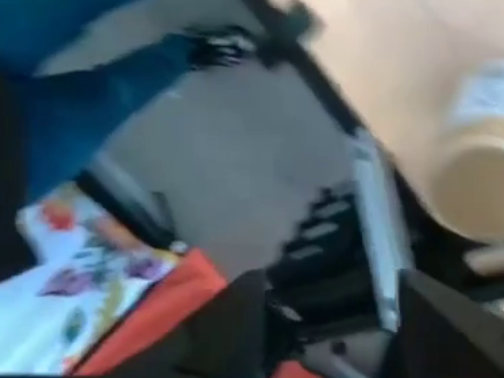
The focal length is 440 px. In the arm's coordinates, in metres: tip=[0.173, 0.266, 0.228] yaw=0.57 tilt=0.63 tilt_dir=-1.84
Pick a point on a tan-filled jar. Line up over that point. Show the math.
Tan-filled jar: pixel (492, 182)
Where the gripper would land: (493, 5)
Offset right in the picture: about 0.031 m
Offset up in the picture: about -0.040 m
Picture right, in the arm's axes = (cos(yaw), sin(yaw)) = (cos(0.57), sin(0.57)) = (0.842, 0.540)
Picture up, in the arm's axes = (-sin(yaw), cos(yaw)) = (-0.540, 0.842)
Move = offset right * picture right + offset up * picture up = 0.031 * (0.842, 0.540) + (-0.040) * (-0.540, 0.842) = (0.048, -0.017) m
New position = tip + move = (0.173, 0.266) + (0.048, -0.017) = (0.221, 0.249) m
Length of the move = sqrt(0.048^2 + (-0.017)^2) = 0.051 m
Lined up before the move (within 0.02 m)? 0.051 >= 0.02, so no
